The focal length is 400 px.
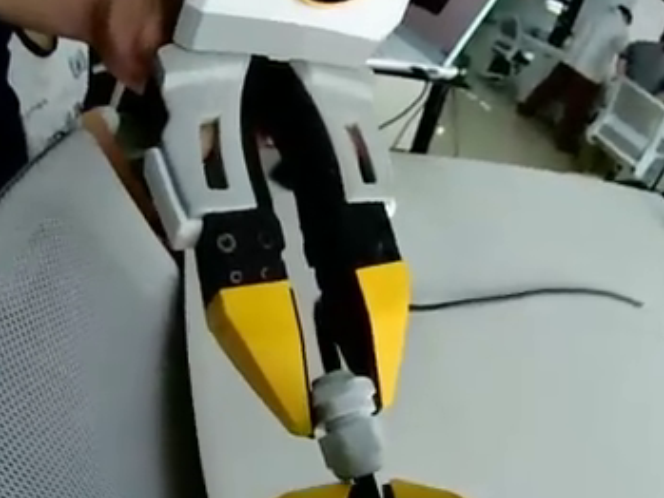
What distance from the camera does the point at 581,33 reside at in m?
2.443

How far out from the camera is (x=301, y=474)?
0.238 m

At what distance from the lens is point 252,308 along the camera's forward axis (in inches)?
4.33

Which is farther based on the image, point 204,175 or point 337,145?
point 337,145

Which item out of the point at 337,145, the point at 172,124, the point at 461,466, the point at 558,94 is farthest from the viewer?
the point at 558,94

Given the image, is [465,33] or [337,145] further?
[465,33]

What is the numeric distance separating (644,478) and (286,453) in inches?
13.51

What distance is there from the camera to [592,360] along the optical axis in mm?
360

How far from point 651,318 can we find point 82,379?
25.88 inches

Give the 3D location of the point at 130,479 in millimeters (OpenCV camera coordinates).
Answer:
(-130, 140, 199)

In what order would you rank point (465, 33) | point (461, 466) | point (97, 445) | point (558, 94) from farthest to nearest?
point (558, 94)
point (465, 33)
point (461, 466)
point (97, 445)

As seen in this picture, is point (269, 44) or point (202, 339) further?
point (202, 339)

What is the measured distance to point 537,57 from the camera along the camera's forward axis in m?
3.347

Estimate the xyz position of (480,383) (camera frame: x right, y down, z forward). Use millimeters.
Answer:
(128, 115, 318)

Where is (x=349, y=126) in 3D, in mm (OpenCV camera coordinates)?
(6, -46, 146)

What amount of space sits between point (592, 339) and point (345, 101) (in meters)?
0.407

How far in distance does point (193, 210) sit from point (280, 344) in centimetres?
4.6

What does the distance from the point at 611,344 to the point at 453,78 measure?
0.418 metres

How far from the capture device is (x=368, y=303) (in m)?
0.128

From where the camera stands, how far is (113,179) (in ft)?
0.911

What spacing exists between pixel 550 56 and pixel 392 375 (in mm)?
4122

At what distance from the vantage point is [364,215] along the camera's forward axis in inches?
5.37

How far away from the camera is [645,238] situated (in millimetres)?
622
